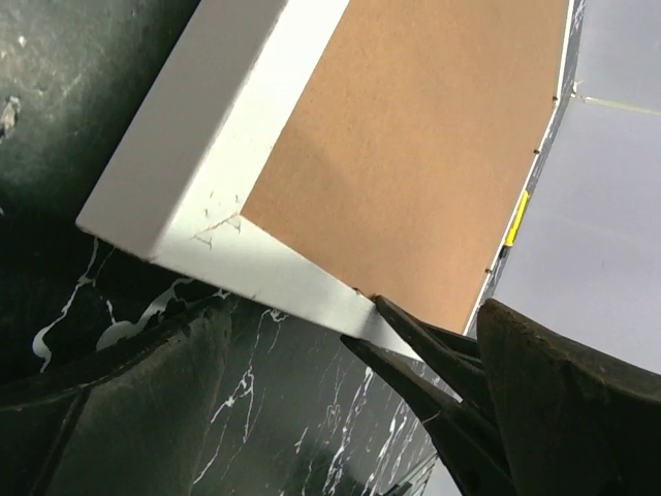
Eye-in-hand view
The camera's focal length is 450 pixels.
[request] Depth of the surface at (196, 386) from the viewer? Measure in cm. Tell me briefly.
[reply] Roughly 12.3cm from the viewpoint.
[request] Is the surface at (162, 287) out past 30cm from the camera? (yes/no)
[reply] No.
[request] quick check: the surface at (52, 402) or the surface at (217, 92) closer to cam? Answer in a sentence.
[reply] I'd say the surface at (52, 402).
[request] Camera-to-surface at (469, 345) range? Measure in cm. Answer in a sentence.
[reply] The depth is 21.7cm.
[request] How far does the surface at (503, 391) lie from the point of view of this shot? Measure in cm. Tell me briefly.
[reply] Estimated at 12.0cm.
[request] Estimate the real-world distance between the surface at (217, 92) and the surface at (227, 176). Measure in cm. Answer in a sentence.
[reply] It's about 1.8cm.
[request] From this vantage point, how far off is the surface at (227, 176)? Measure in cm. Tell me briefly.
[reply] Depth: 10.5cm.
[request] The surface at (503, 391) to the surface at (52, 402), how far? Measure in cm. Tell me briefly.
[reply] Estimated: 10.4cm.
